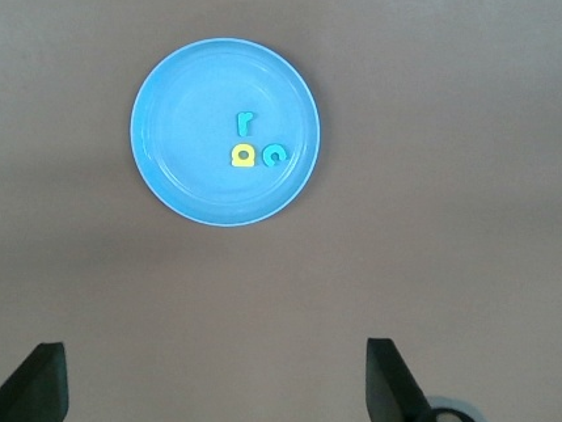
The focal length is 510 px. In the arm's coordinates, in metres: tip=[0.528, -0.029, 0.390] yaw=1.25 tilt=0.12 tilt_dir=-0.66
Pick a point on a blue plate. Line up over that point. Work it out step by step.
Blue plate: at (225, 125)
Spot straight below the gripper: (257, 144)
Gap right in the picture: about -0.033 m
Gap up in the picture: about 0.022 m
Picture right, in the arm's axes = (cos(yaw), sin(yaw)) = (cos(1.25), sin(1.25)) = (0.315, 0.949)
Picture up, in the arm's axes = (-sin(yaw), cos(yaw)) = (-0.949, 0.315)
Move = gap right * picture right + gap up * picture up = -0.033 * (0.315, 0.949) + 0.022 * (-0.949, 0.315) = (-0.031, -0.024) m
Target = tip + move = (0.528, -0.029) + (-0.031, -0.024) = (0.497, -0.053) m
Length of the move = sqrt((-0.031)^2 + (-0.024)^2) = 0.039 m
Lined up before moving (within 0.02 m)? 0.039 >= 0.02, so no
